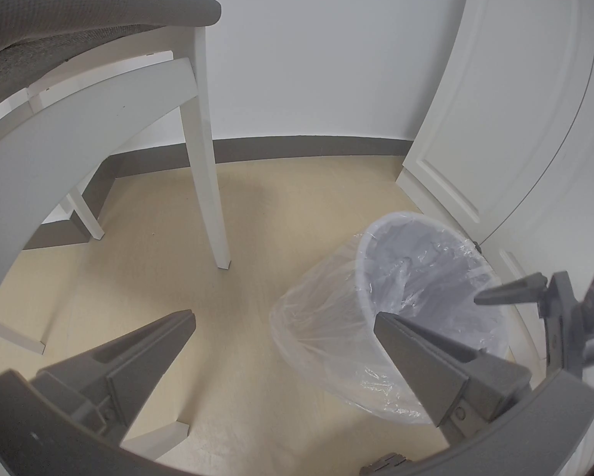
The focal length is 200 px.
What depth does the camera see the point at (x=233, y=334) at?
Around 34.6 centimetres.
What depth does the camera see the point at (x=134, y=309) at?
Around 32.3 centimetres.
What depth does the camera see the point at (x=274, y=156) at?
Around 71.5 centimetres.
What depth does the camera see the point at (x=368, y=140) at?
Around 79.6 centimetres.
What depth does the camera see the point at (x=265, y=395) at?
Around 29.2 centimetres.
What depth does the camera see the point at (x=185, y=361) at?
Around 29.6 centimetres.
